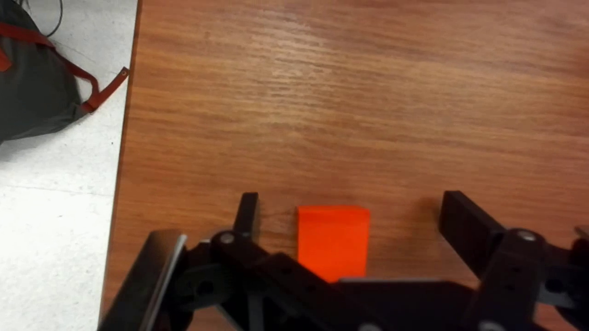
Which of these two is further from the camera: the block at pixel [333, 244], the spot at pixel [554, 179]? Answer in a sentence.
Between the block at pixel [333, 244] and the spot at pixel [554, 179], the one lying at greater depth is the spot at pixel [554, 179].
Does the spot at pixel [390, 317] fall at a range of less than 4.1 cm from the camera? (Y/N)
N
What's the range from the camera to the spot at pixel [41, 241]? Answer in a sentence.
In camera coordinates, the spot at pixel [41, 241] has a depth of 89.5 cm.
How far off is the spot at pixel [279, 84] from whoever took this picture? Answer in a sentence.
The spot at pixel [279, 84] is at a depth of 17.7 cm.
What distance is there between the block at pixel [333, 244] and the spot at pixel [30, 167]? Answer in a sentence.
distance from the block at pixel [333, 244] to the spot at pixel [30, 167] is roughly 103.1 cm
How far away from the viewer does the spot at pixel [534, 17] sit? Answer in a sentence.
The spot at pixel [534, 17] is at a depth of 18.3 cm.
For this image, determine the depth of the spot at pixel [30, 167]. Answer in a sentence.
Looking through the camera, the spot at pixel [30, 167] is about 89.5 cm away.
